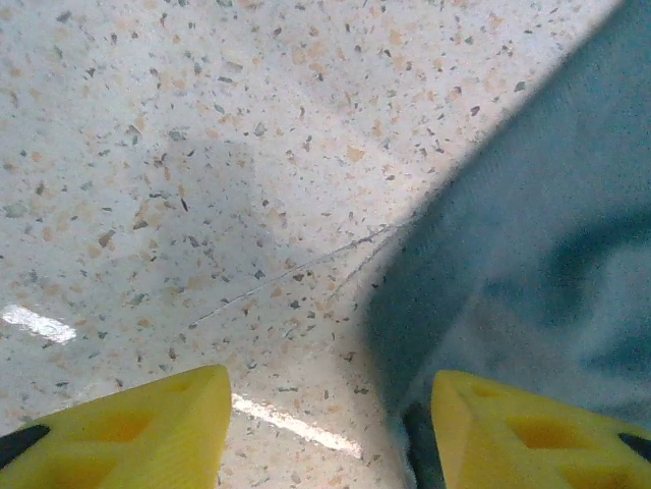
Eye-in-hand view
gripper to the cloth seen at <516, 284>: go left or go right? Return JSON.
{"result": "right"}
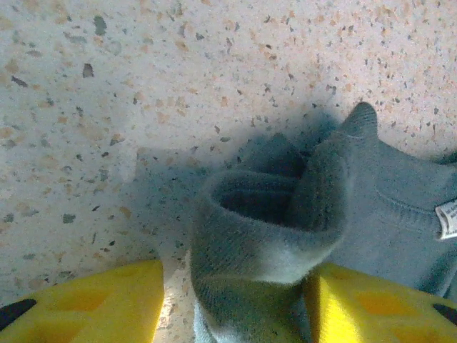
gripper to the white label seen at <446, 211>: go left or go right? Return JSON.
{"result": "right"}
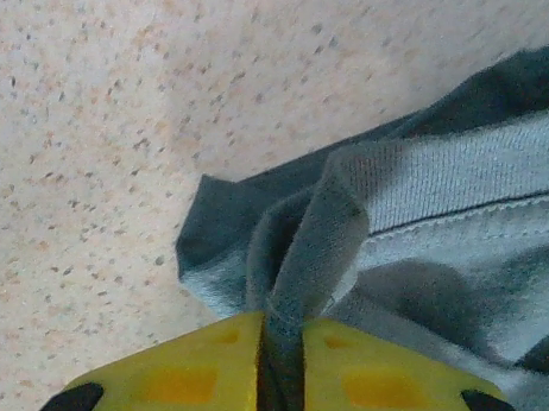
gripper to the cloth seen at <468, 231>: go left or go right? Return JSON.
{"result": "right"}
